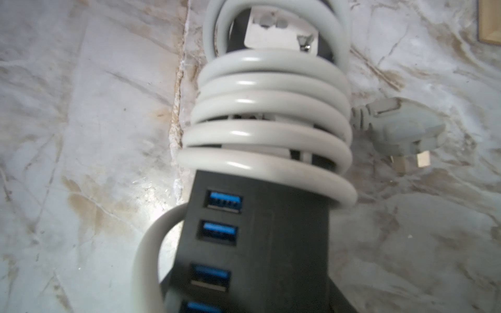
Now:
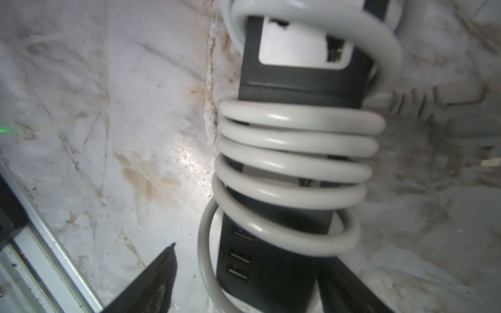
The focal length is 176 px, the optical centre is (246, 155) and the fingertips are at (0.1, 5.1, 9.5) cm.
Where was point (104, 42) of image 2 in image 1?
[73, 70]
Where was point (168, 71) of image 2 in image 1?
[137, 97]
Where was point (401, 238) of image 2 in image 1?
[364, 250]
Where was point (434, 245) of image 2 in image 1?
[392, 254]
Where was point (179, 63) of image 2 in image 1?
[148, 90]
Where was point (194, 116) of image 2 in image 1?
[159, 138]
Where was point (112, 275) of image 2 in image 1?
out of view
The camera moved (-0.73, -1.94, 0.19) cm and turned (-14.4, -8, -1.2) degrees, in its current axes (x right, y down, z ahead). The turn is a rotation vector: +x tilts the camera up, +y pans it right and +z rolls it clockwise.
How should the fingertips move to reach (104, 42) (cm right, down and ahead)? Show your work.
Match in image 1: (73, 70)
Lens distortion: small
With the camera's turn undone = (73, 70) rotated by (14.4, 8, 1.2) degrees = (95, 19)
Parallax in y = 19 - 42 = -23 px
Pixels from centre = 19 - 155 = -136 px
Depth = (focal length · move down - pixels from centre · move ahead) / parallax = (176 · (-1.94) - (-136) · 0.19) / (-23) = (-341.44 - (-25.84)) / (-23) = -315.6 / (-23) = 13.7 cm
Right of the camera ≈ -11.1 cm
Down from the camera ≈ -8.3 cm
From the fingertips = (right, down, depth) - fingertips = (-11.1, -8.3, 13.7) - (0.1, 5.1, 9.5) = (-11.2, -13.4, 4.2) cm
Would the fingertips close on that exact spot? no
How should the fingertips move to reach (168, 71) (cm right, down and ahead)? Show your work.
Match in image 1: (137, 97)
Lens distortion: small
With the camera's turn undone = (137, 97) rotated by (14.4, 8, 1.2) degrees = (160, 47)
Parallax in y = 47 - 71 = -24 px
Pixels from centre = 47 - 155 = -108 px
Depth = (focal length · move down - pixels from centre · move ahead) / parallax = (176 · (-1.94) - (-108) · 0.19) / (-24) = (-341.44 - (-20.52)) / (-24) = -320.92 / (-24) = 13.4 cm
Right of the camera ≈ -5.9 cm
Down from the camera ≈ -5.9 cm
From the fingertips = (right, down, depth) - fingertips = (-5.9, -5.9, 13.4) - (0.1, 5.1, 9.5) = (-6.0, -11.0, 3.9) cm
Would the fingertips close on that exact spot? no
